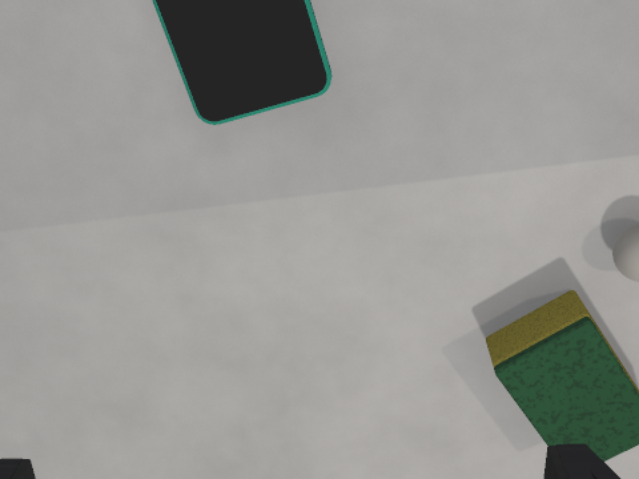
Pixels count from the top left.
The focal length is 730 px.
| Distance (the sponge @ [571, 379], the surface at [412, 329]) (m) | 0.090 |
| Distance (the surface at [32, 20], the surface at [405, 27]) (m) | 0.176 |
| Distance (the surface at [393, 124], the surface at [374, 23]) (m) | 0.050 |
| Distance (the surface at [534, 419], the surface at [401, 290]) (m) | 0.100 |
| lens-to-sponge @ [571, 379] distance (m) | 0.380 |
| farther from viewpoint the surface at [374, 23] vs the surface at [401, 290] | surface at [401, 290] |
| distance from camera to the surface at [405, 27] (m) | 0.345 |
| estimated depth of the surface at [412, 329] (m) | 0.414 |
